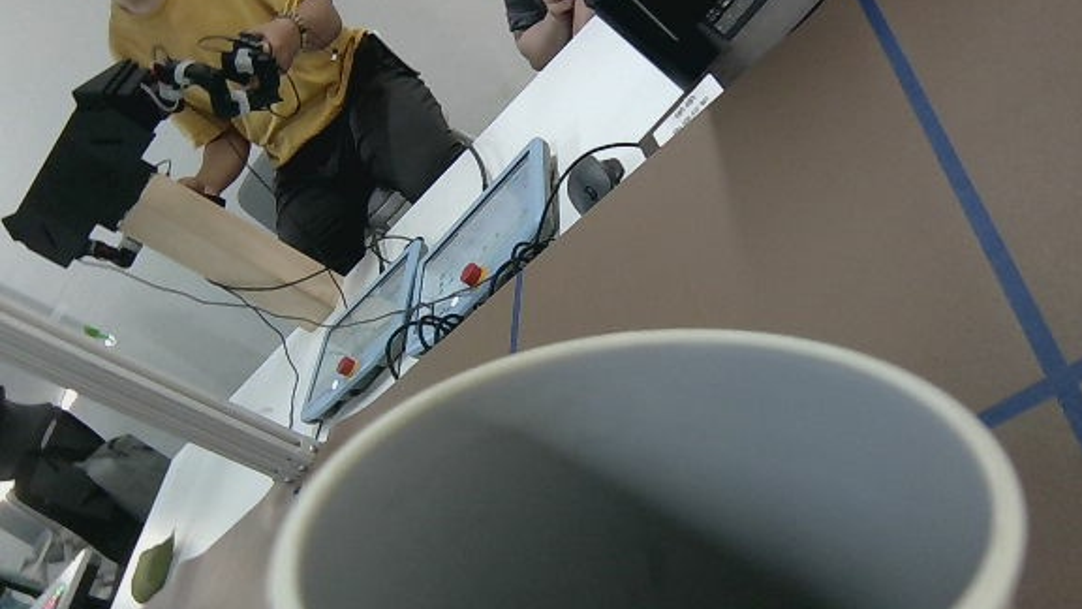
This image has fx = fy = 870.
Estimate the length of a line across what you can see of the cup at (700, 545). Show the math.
Actual span ≈ 8.7 cm
Endpoints: (277, 545), (1024, 545)
Apparent span = 1024 - 277 = 747 px
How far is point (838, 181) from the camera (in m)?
0.546
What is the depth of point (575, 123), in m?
1.227
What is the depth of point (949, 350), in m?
0.417
